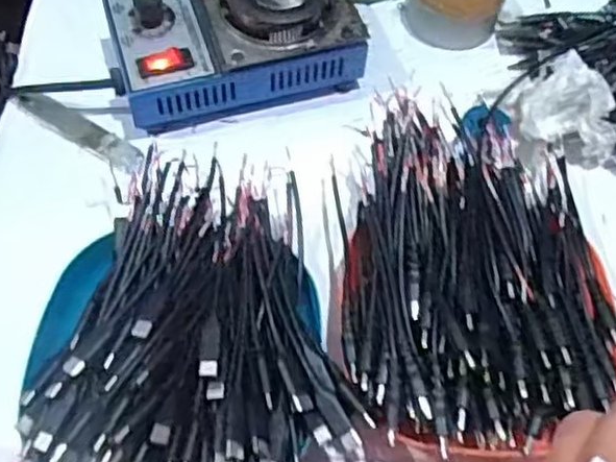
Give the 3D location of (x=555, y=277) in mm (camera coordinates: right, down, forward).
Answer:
(124, 24, 381)

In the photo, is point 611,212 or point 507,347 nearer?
point 507,347

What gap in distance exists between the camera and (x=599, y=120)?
0.448m

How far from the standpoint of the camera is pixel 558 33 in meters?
0.508

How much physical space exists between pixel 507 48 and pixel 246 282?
0.266 metres

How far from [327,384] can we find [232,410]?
1.75 inches

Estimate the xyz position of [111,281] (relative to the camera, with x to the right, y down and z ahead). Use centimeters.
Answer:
(-9.6, 2.4, 36.7)

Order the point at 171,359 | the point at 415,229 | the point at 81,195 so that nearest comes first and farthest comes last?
the point at 171,359 < the point at 415,229 < the point at 81,195

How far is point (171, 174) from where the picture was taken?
1.300 ft

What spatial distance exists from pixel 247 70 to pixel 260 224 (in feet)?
0.370

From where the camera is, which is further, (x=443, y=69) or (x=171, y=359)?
(x=443, y=69)

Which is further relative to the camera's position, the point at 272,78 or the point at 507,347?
the point at 272,78

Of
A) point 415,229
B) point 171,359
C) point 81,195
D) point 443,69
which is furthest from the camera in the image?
point 443,69

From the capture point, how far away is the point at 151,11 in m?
0.450

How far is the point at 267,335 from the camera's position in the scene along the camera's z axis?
1.157ft

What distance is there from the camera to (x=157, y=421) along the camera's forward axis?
317 millimetres

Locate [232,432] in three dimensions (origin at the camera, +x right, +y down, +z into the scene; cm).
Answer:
(-3.2, 8.6, 32.5)

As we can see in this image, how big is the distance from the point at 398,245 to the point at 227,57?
0.524ft

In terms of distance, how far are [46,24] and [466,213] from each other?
323 mm

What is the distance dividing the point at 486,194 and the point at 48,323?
22.8 centimetres

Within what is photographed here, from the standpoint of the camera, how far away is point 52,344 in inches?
14.07

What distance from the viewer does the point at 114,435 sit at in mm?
307

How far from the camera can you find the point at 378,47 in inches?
20.37
